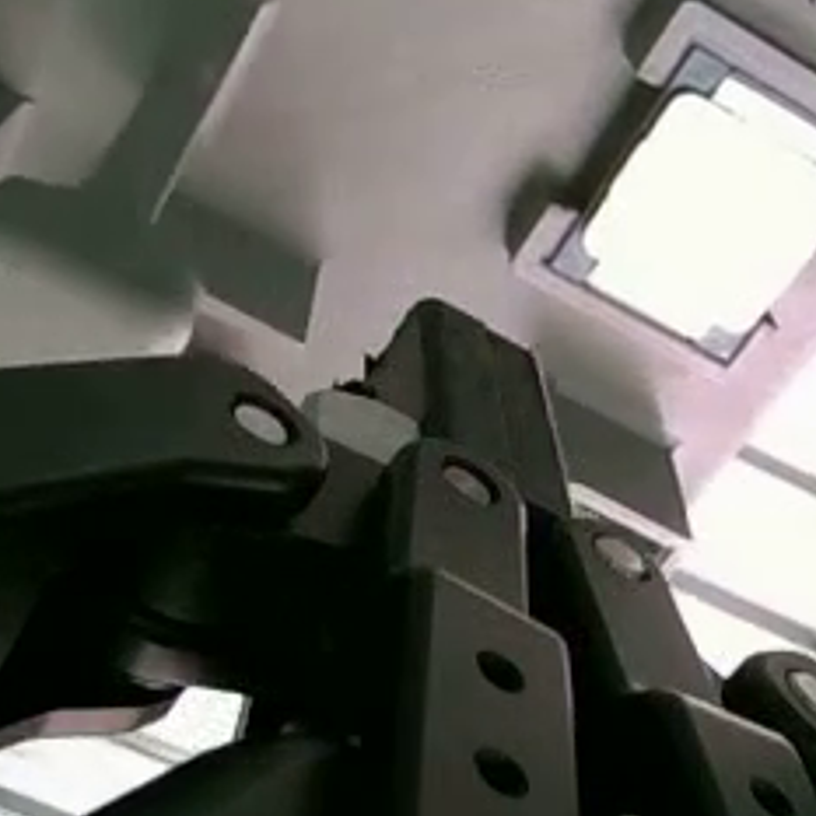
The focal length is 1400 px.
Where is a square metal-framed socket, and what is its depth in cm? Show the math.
Location: (730, 117)
Edge pixels: (627, 335), (800, 63)
Size in the image = √((800 - 627)² + (335 - 63)²) = 322 px
Physical size ≈ 6.4 cm
Depth = focal length × physical size / size in the image = 1400 × 6.4 / 322 = 27.8 cm
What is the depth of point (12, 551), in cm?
9.5
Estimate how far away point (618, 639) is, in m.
0.113
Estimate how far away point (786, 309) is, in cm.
30.8
